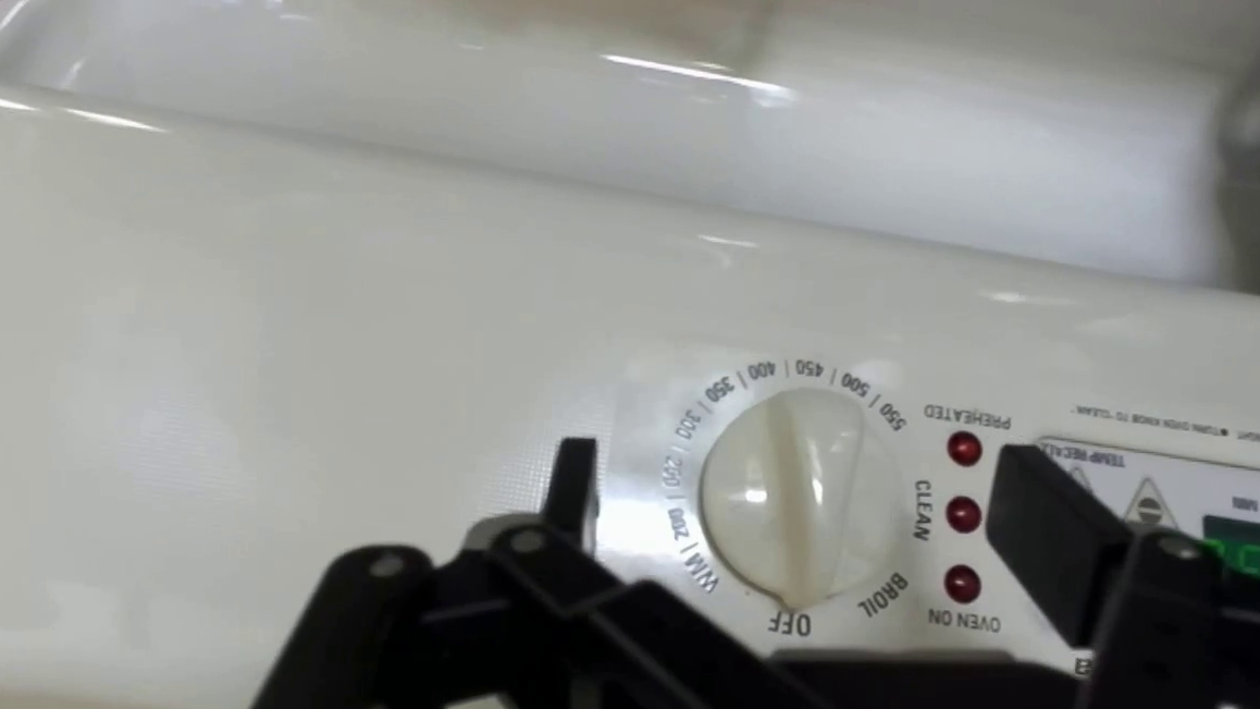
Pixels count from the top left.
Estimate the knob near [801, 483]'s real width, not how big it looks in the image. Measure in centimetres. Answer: The width across the knob near [801, 483] works out to 5.4 cm.
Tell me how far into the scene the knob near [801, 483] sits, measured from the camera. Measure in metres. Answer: The knob near [801, 483] is at a depth of 0.204 m.
